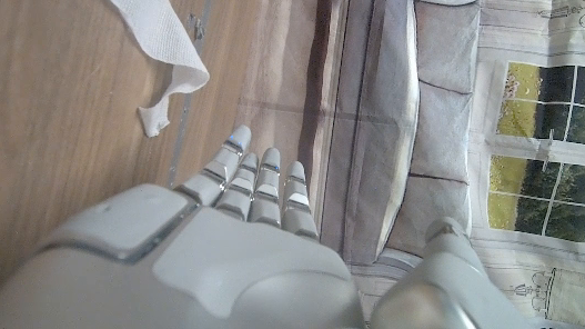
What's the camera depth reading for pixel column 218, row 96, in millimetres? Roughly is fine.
~383 millimeters

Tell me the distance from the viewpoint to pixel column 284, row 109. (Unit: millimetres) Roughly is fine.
~542 millimeters

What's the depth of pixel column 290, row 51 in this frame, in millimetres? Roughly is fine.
~544 millimeters

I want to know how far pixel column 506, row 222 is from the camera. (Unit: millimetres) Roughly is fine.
~573 millimeters

